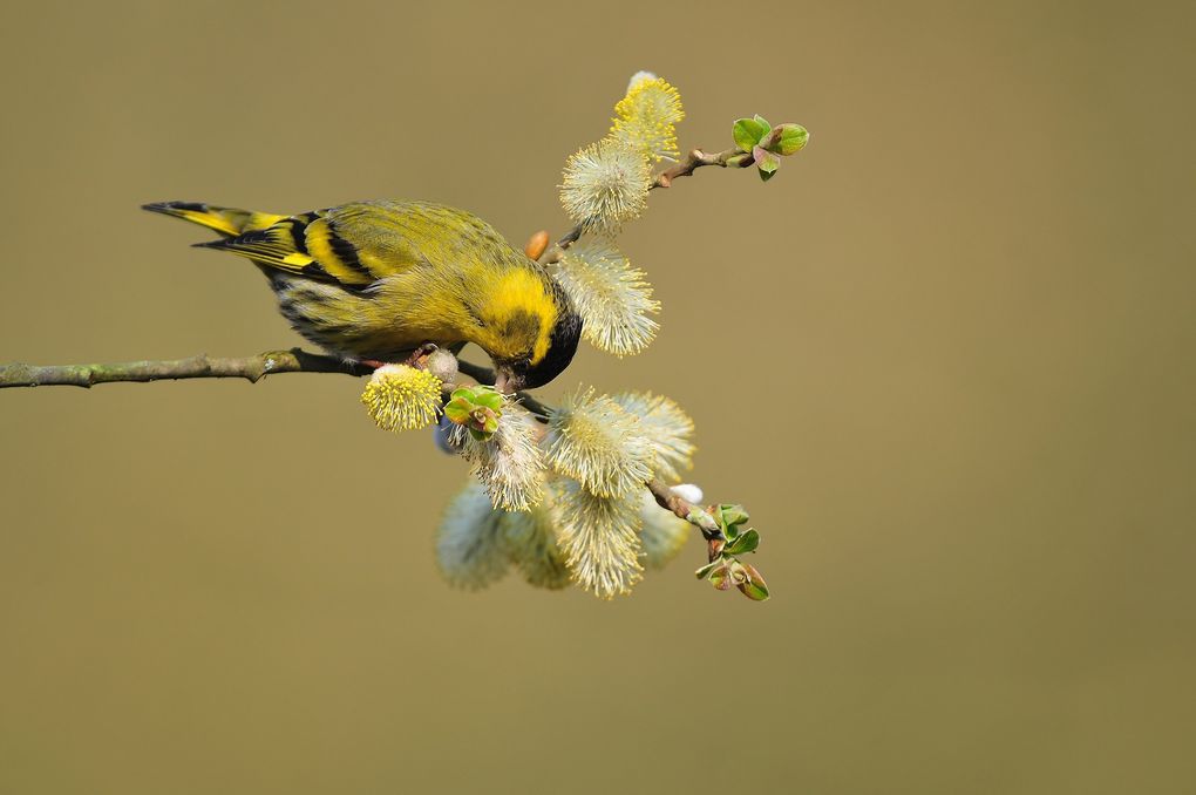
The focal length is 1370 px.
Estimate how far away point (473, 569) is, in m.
0.307
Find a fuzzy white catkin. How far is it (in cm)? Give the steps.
Position in the image: (609, 297)
Endpoints: (578, 244), (640, 351)
Size in the image = √((640 - 578)² + (351 - 244)²) = 124 px
Real size ≈ 2.6 cm
Distance = focal length · real size / size in the image = 1370 · 2.6 / 124 = 28.7 cm
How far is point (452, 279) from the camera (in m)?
0.347
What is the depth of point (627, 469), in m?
0.270
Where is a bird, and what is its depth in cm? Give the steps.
Position in the image: (401, 283)
Endpoints: (142, 206), (580, 332)
Size in the image = √((580 - 142)² + (332 - 206)²) = 456 px
Real size ≈ 11.8 cm
Distance = focal length · real size / size in the image = 1370 · 11.8 / 456 = 35.5 cm
